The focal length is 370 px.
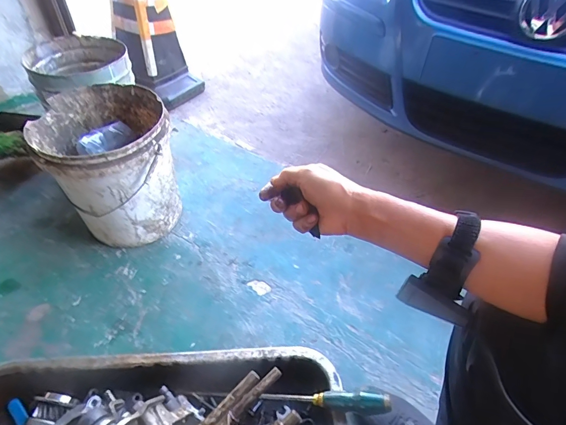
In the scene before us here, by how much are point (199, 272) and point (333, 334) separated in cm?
35.5

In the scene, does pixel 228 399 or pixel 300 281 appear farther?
pixel 300 281

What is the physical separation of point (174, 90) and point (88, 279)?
936 mm

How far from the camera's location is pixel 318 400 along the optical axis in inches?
23.65

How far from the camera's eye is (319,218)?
430mm

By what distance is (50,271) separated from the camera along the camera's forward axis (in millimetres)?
885

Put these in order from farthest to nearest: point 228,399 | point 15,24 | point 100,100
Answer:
point 15,24 > point 100,100 > point 228,399

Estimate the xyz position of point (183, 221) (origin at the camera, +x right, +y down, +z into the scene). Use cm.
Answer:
(-27.3, 2.5, 100.9)

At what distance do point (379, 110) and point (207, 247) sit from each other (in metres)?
0.728

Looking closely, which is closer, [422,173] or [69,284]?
[69,284]

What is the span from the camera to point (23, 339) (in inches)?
30.29

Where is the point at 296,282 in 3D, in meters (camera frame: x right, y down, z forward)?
(0.033, 0.171, 0.895)

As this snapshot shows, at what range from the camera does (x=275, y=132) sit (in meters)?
1.464

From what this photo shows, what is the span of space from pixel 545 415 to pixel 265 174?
93.5 cm

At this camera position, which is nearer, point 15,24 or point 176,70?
point 15,24

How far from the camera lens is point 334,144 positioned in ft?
4.888

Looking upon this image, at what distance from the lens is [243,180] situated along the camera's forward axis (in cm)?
112.5

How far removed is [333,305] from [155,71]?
3.894ft

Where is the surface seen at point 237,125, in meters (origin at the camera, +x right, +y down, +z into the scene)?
(-0.187, -0.356, 1.507)

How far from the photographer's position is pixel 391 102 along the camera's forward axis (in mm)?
1164

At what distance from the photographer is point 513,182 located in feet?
4.735

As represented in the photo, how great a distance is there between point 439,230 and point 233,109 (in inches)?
52.76

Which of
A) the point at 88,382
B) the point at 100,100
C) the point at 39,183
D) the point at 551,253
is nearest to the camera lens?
the point at 551,253
